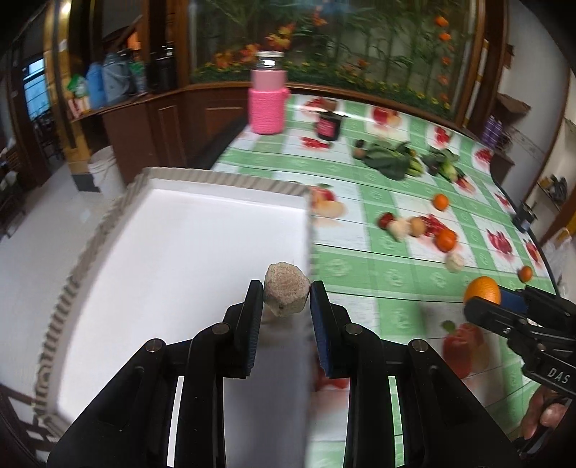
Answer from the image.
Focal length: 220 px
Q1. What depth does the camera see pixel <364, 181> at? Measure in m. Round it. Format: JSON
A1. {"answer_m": 0.35}

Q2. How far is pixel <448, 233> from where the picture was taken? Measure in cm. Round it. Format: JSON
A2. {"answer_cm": 24}

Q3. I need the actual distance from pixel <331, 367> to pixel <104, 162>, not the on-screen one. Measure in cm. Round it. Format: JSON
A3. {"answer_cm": 185}

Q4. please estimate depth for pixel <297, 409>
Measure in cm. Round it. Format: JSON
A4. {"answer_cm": 13}

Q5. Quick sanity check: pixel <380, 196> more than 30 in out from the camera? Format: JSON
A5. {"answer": false}

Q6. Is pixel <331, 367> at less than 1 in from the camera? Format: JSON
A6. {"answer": false}

